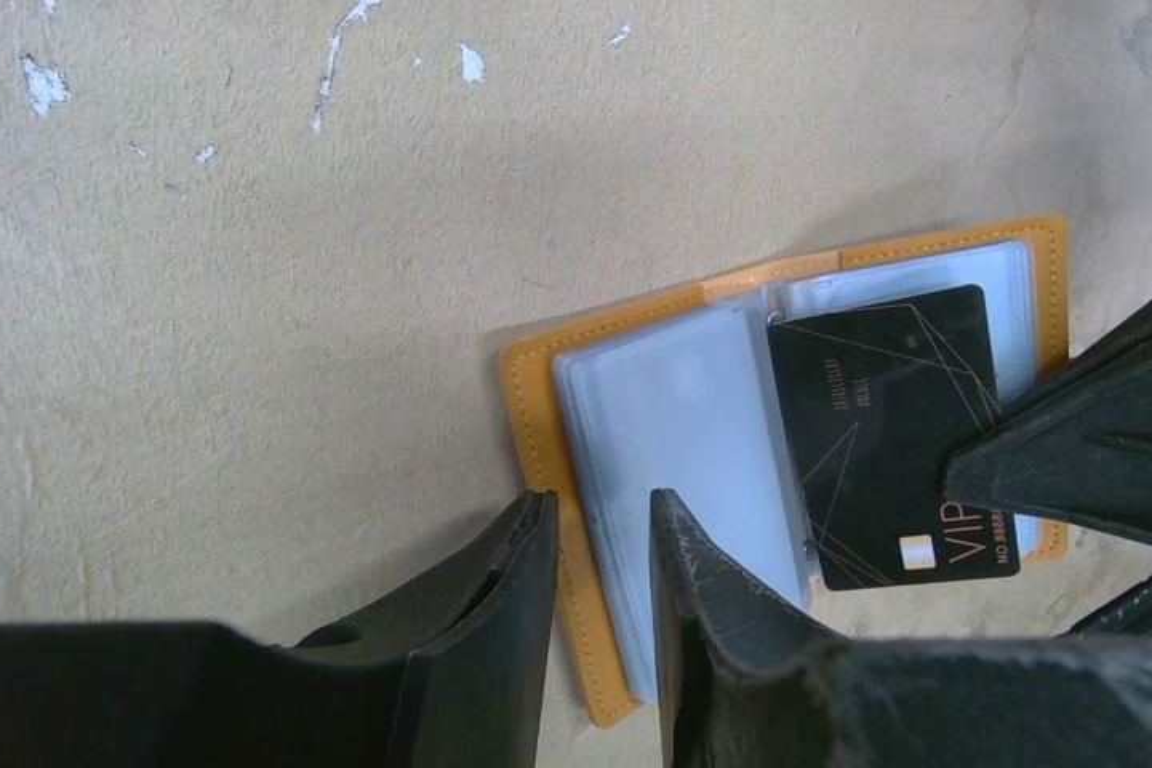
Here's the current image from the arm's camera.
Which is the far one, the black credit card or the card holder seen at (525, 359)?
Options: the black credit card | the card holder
the black credit card
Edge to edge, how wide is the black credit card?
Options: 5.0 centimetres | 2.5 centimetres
5.0 centimetres
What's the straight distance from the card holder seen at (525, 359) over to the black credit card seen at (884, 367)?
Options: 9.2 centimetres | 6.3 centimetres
9.2 centimetres
